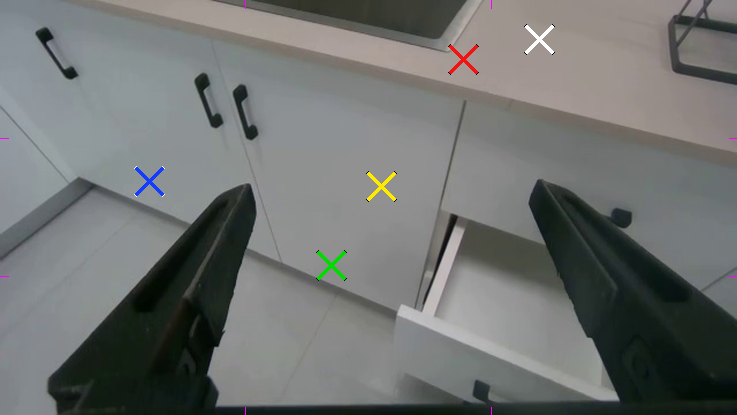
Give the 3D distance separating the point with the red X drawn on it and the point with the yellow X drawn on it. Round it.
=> ~22 cm
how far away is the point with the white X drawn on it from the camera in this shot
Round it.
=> ~50 cm
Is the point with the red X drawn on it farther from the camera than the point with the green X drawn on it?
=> nope
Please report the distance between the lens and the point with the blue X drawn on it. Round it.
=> ~94 cm
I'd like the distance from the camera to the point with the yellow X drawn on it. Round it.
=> ~58 cm
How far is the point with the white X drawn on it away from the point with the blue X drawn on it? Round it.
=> ~91 cm
